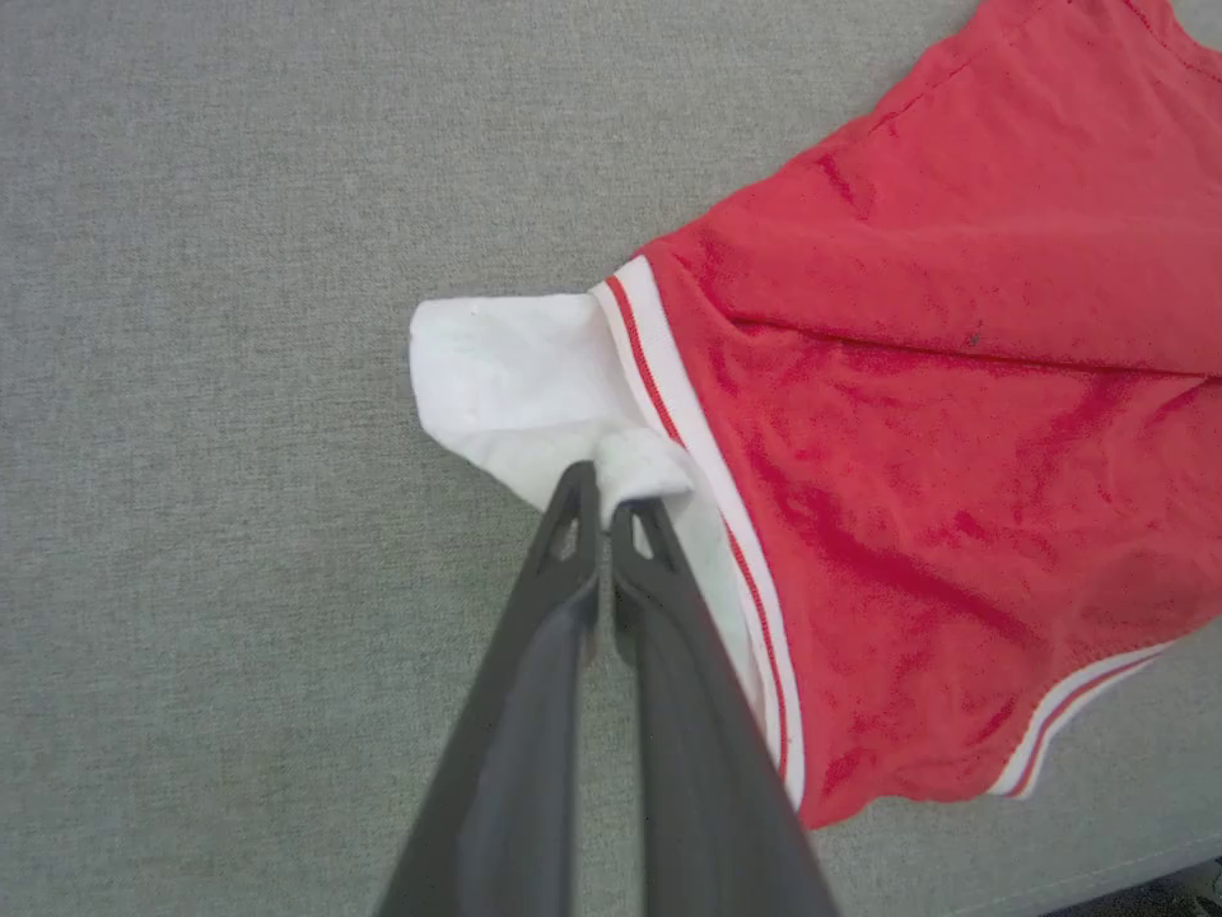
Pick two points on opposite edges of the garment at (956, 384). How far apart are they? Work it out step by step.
Real size ≈ 19.9 cm
Edge pixels: (825, 140), (1116, 682)
Size in the image = √((1116 − 825)² + (682 − 140)²) = 615 px
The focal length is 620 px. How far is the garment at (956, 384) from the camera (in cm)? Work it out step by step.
Distance from the camera = focal length × real size ÷ size in the image = 620 × 19.9 ÷ 615 = 20.1 cm
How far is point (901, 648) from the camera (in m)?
0.17
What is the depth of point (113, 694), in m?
0.16
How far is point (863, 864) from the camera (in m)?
0.18
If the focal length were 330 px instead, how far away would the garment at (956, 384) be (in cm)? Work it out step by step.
Distance from the camera = focal length × real size ÷ size in the image = 330 × 19.9 ÷ 615 = 10.7 cm
